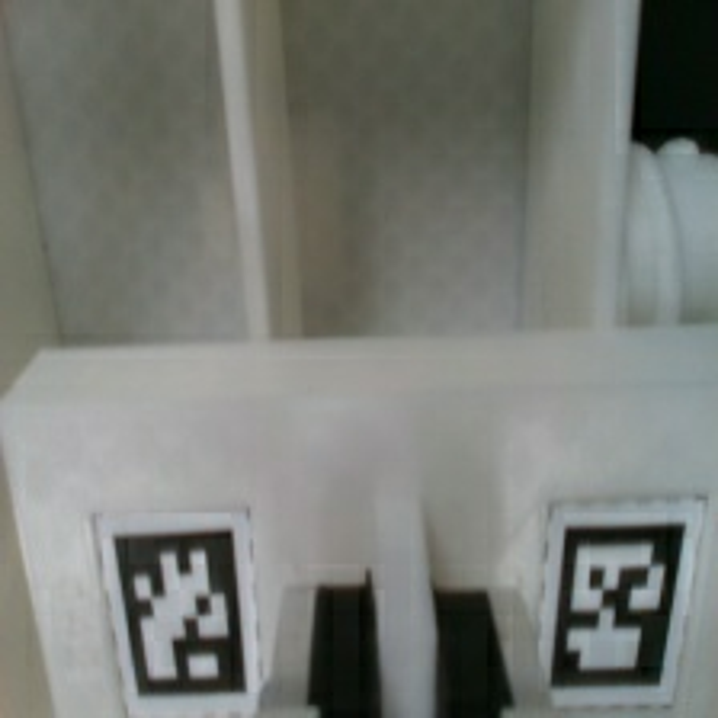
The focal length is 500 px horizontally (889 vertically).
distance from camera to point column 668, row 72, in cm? Approximately 12.0 centimetres.
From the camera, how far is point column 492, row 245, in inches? Estimated at 5.1 inches.
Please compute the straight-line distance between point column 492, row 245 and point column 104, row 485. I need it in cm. That's roughly 9.4 centimetres.
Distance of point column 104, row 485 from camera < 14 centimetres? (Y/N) Y
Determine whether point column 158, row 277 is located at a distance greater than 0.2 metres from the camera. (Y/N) N
